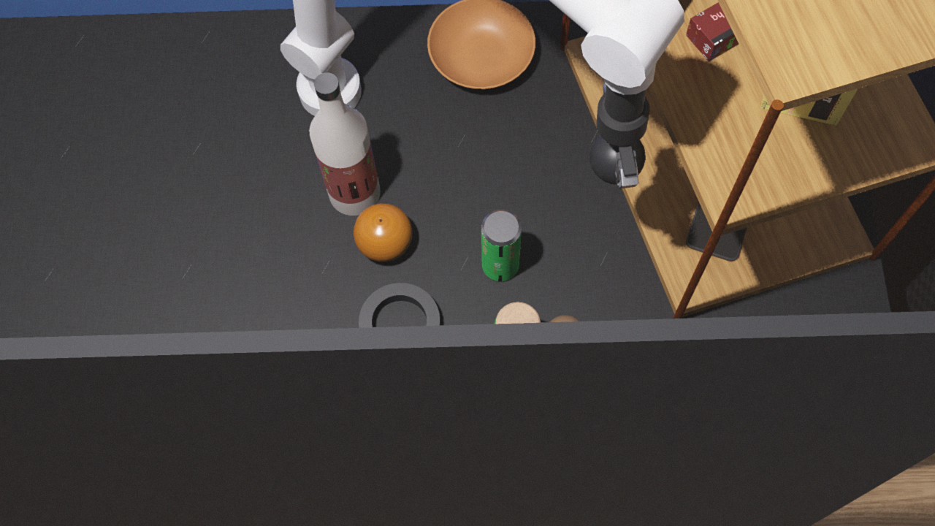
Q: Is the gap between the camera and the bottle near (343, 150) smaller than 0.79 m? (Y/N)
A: N
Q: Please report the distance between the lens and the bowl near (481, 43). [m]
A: 1.70 m
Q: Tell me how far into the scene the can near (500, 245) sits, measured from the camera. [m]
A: 1.43 m
